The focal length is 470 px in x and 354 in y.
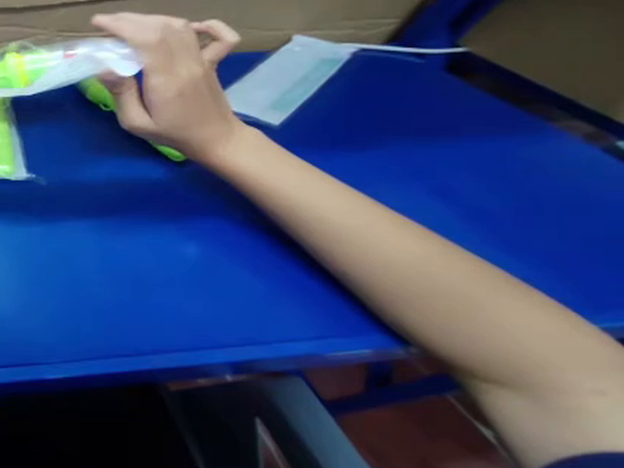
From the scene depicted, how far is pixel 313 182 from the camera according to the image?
0.372m

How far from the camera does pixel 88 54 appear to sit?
265 millimetres

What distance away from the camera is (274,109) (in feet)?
1.712

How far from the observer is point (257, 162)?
1.204ft

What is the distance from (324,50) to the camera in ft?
2.044

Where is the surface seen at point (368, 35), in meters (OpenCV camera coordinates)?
(0.084, -0.299, 0.689)

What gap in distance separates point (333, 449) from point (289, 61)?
1.521ft

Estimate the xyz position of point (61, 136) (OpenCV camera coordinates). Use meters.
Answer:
(-0.162, -0.094, 0.386)

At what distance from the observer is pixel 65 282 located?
0.303 metres

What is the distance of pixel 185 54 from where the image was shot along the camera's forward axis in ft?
0.986

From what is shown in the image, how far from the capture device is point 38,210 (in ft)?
1.094

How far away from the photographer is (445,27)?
0.702m

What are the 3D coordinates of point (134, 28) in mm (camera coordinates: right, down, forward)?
(-70, -153, 274)
